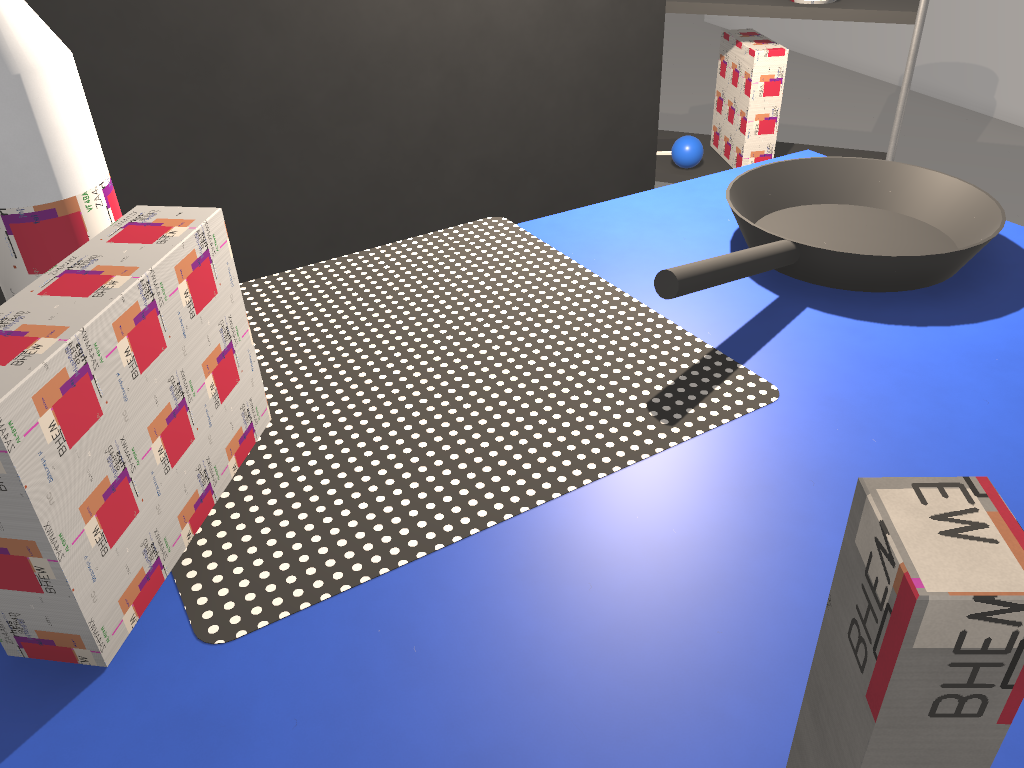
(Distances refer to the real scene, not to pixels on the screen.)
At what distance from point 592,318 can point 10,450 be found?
1.488ft

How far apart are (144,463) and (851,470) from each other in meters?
0.415

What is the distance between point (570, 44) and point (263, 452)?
0.811 metres

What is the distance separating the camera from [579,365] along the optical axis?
64.3cm

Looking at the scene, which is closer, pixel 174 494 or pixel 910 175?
pixel 174 494

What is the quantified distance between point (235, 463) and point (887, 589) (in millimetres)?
425

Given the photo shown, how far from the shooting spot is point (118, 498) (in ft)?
1.394

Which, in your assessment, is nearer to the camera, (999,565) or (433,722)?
(999,565)

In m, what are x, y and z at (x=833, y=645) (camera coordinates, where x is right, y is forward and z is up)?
(0.103, 0.270, -0.083)

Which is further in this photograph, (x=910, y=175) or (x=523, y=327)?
(x=910, y=175)

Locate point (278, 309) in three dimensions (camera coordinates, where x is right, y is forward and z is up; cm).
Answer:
(-20.2, 73.4, 6.5)

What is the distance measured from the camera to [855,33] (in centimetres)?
422.1

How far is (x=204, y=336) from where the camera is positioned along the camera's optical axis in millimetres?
499

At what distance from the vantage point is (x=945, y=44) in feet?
12.249

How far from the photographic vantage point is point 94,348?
39.9 cm

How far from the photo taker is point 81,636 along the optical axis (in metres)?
0.412

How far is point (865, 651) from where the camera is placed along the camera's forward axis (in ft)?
0.796
